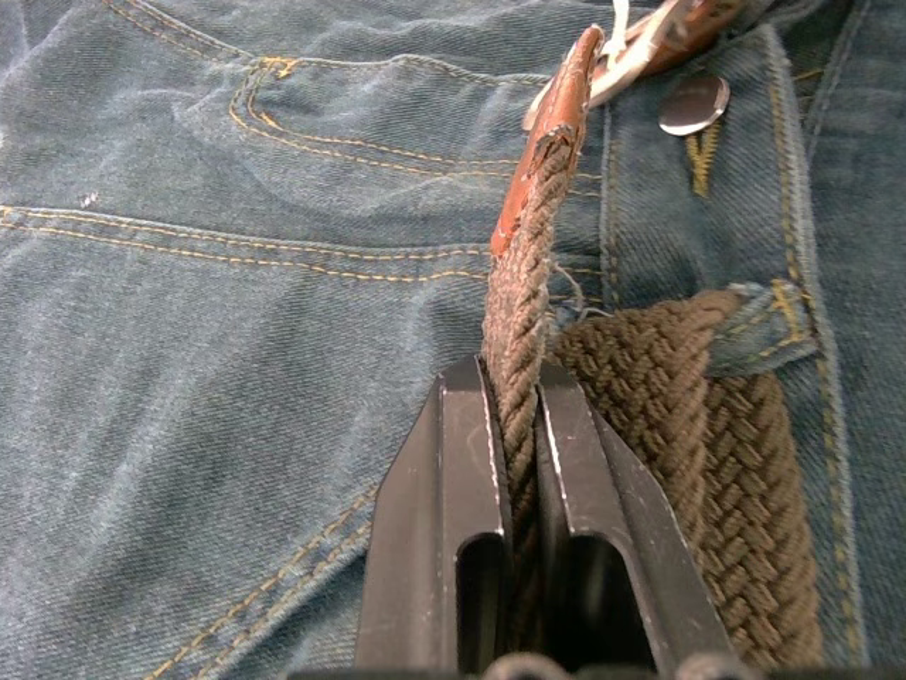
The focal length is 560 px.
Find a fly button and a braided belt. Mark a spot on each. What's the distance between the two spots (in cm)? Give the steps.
Fly button: pixel (694, 104), depth: about 12.9 cm
Braided belt: pixel (517, 306), depth: about 7.9 cm
Difference across the image: about 6.9 cm
Depth difference = 12.9 - 7.9 = 5.0 cm
Total distance = sqrt(difference across the image^2 + depth difference^2) = sqrt(6.9^2 + 5.0^2) = 8.5 cm
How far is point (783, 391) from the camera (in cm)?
9.4
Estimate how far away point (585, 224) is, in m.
0.121
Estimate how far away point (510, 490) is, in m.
0.070
